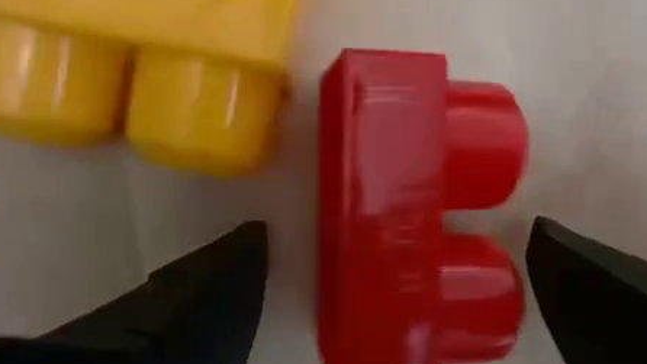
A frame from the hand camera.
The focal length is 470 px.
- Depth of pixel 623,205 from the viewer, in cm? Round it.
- around 11 centimeters
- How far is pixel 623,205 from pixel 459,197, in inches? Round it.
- around 2 inches
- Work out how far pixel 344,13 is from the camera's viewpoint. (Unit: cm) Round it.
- around 11 centimeters
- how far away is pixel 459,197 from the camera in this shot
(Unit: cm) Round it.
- around 9 centimeters
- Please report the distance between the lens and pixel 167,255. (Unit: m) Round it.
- around 0.11 meters
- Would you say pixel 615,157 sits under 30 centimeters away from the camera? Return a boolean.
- true
